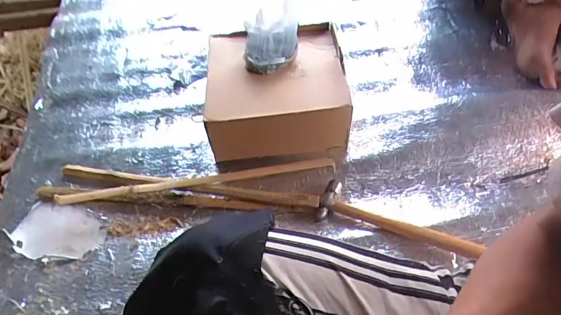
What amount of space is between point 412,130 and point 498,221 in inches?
8.56

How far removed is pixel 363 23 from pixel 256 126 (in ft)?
1.365

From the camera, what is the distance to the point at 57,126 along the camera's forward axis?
0.833m

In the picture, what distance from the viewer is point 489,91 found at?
81.9 cm

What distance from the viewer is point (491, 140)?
2.482ft

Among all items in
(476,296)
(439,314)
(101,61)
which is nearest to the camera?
(476,296)

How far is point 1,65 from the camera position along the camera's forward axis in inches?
61.24

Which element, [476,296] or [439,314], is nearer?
[476,296]

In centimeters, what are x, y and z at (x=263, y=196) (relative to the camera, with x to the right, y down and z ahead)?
(-2.9, 6.6, 70.5)

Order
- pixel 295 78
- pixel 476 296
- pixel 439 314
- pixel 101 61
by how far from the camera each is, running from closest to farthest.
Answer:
pixel 476 296 → pixel 439 314 → pixel 295 78 → pixel 101 61

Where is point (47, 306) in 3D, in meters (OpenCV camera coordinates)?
(-0.350, 0.223, 0.625)

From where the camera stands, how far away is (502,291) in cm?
33.5

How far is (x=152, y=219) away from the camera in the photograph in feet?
2.326

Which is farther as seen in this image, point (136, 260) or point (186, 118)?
point (186, 118)

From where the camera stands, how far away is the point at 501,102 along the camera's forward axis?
2.581 ft

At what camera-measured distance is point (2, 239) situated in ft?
2.278

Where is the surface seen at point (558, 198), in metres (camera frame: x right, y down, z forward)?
(0.225, 0.033, 0.337)

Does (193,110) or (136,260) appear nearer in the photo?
(136,260)

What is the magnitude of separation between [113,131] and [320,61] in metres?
0.425

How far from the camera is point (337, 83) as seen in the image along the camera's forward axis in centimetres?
78.3

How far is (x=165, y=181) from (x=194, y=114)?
6.83 inches

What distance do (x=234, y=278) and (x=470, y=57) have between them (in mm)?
723

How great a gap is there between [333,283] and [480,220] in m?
0.324
